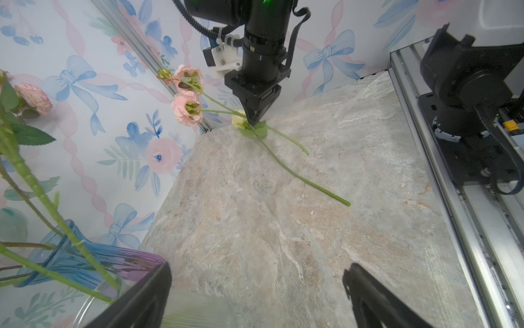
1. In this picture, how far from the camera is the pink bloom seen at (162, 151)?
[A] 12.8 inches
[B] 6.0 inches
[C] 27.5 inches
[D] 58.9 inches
[C]
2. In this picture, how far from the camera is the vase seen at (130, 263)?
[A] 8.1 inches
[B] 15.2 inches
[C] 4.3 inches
[B]
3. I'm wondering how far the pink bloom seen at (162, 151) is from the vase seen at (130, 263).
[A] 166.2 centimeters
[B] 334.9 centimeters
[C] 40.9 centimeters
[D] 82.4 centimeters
[C]
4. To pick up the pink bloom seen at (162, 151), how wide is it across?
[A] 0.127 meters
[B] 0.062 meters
[A]
